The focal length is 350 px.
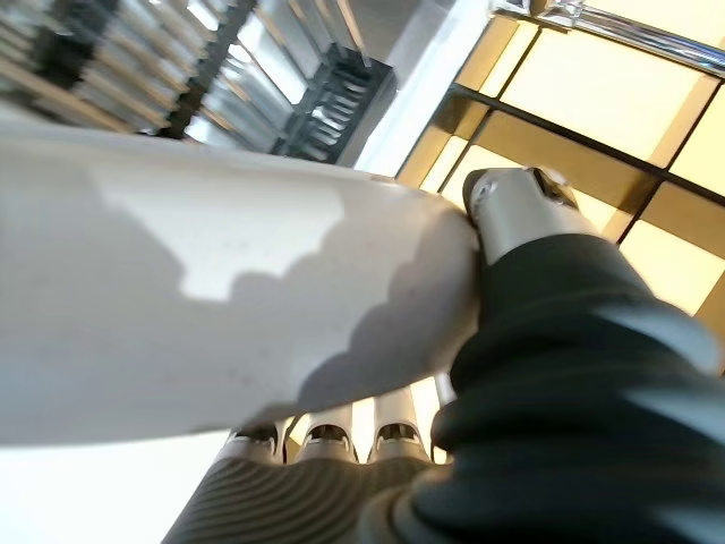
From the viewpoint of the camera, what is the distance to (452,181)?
0.501 m

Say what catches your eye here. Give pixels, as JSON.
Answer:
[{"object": "plate", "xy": [204, 305]}]

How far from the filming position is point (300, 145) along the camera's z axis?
0.379 metres
